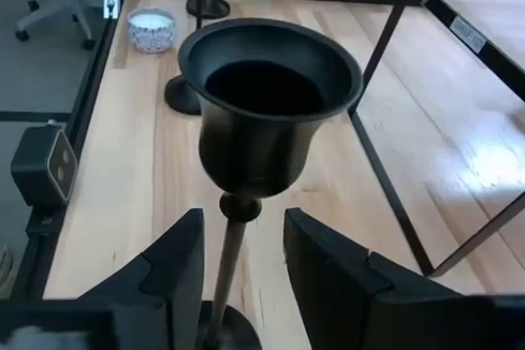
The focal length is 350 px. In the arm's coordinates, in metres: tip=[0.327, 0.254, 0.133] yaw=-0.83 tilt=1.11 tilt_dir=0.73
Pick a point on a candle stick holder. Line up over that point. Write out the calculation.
Candle stick holder: pixel (263, 116)
Spot straight below the gripper: (253, 229)
Error right in the picture ≈ -0.004 m
Error up in the picture ≈ -0.014 m, after correcting for the viewing angle (in raw pixels, the point is above the landing spot)
Picture right, in the arm's axes = (cos(yaw), sin(yaw)) = (cos(-0.83), sin(-0.83)) = (0.675, -0.738)
Picture up, in the arm's axes = (-sin(yaw), cos(yaw)) = (0.738, 0.675)
Move = error right × picture right + error up × picture up = -0.004 × (0.675, -0.738) + (-0.014) × (0.738, 0.675) = (-0.013, -0.006) m
Target = tip + move = (0.327, 0.254) + (-0.013, -0.006) = (0.314, 0.248) m
Distance to move = √((-0.013)² + (-0.006)²) = 0.014 m
Already lined up (within 0.02 m)? 0.014 < 0.02, so yes
